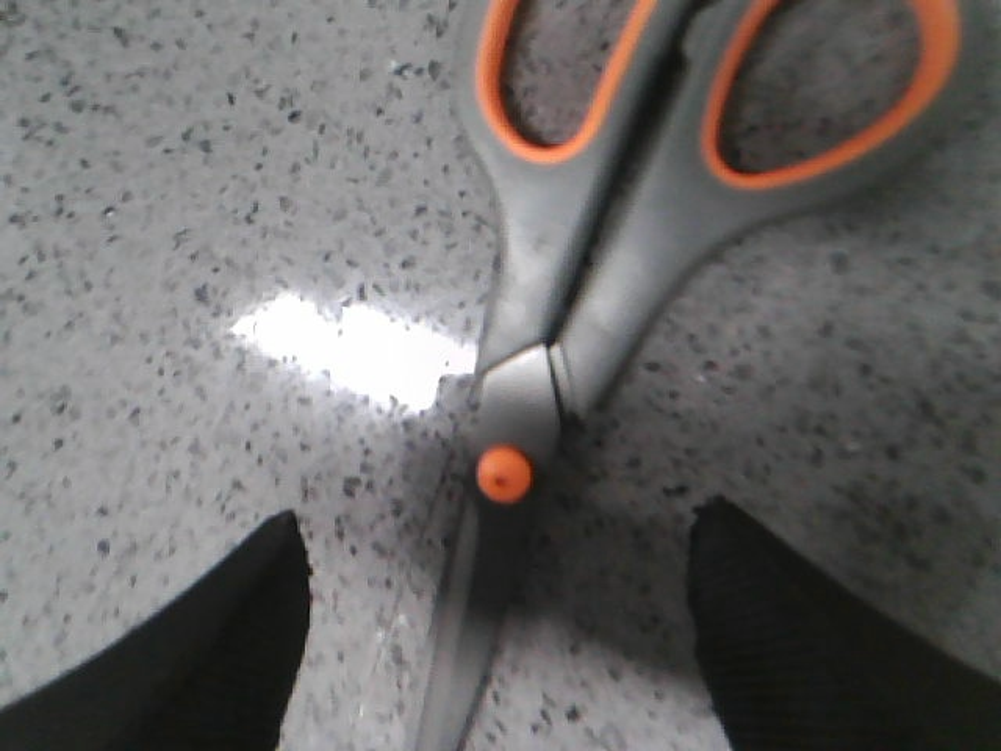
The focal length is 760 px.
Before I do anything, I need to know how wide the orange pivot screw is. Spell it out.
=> One centimetre
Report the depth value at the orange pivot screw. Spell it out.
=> Fourteen centimetres
